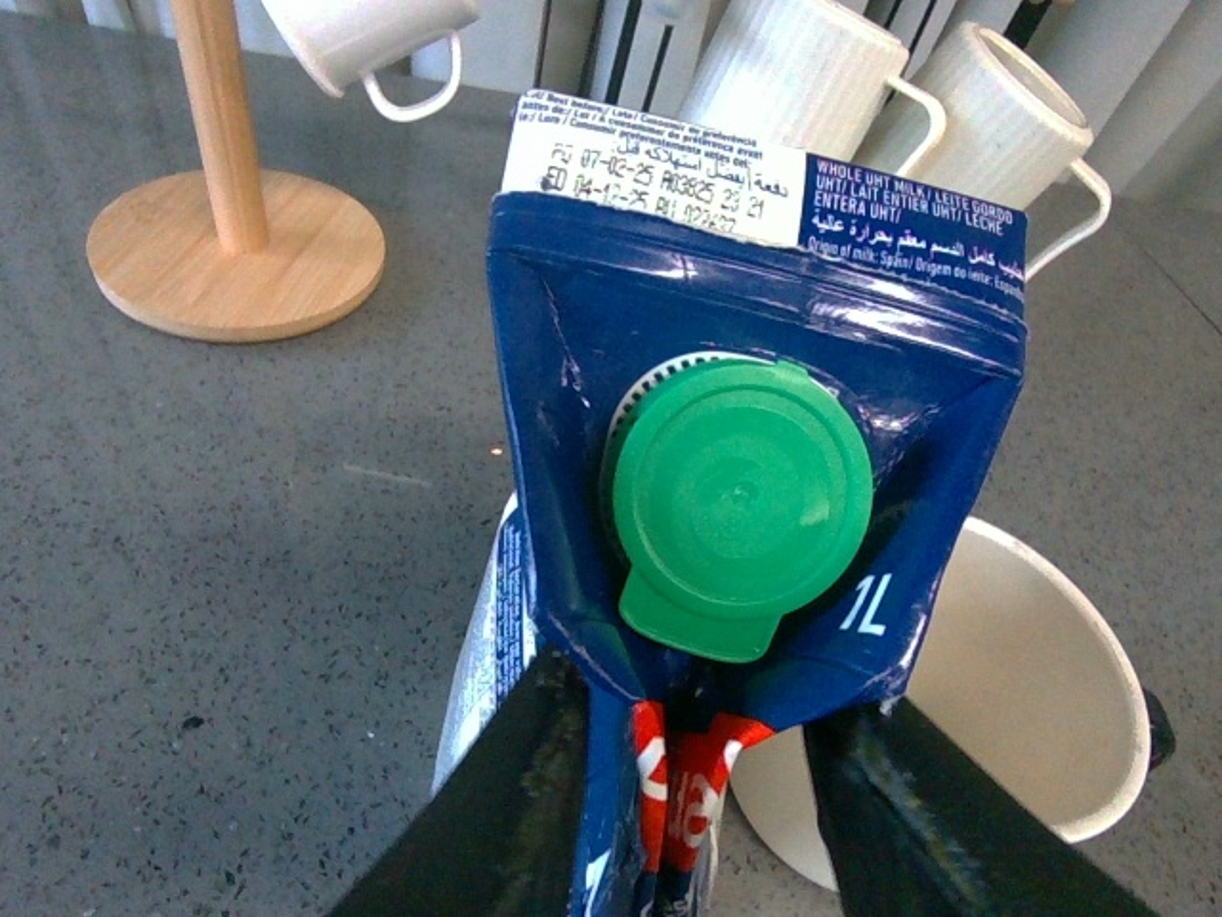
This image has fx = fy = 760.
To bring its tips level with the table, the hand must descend 0.152m.
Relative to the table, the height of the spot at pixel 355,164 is 0.000m.
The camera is 0.238m above the table.
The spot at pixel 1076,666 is 0.076m above the table.
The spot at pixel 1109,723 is 0.080m above the table.
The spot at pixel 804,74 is 0.141m above the table.
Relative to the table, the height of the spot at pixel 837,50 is 0.152m.
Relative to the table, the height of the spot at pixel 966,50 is 0.158m.
